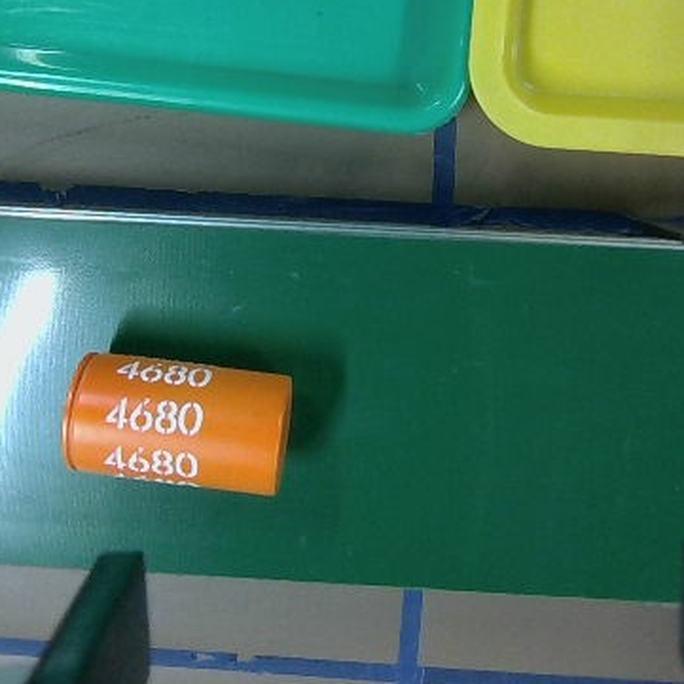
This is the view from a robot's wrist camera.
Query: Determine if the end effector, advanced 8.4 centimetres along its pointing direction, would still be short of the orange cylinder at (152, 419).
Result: yes
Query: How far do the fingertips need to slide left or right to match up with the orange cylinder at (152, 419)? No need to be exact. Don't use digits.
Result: left by eight centimetres
